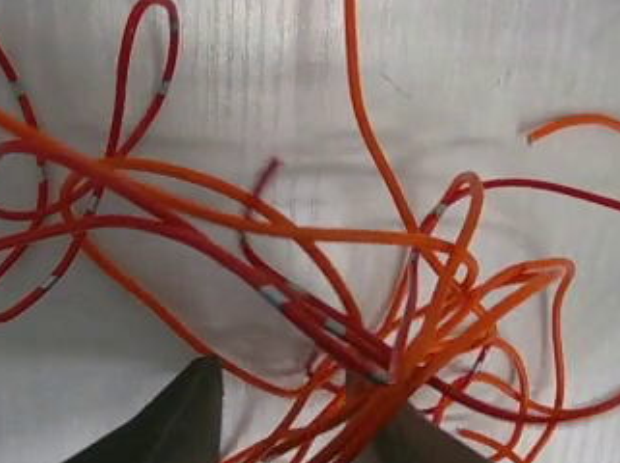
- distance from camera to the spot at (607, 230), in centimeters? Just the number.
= 17.4
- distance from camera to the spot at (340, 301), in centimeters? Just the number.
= 15.5
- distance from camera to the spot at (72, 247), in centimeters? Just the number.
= 13.3
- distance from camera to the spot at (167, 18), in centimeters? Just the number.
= 12.6
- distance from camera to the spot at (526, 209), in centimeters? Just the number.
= 16.4
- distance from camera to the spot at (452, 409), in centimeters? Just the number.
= 17.7
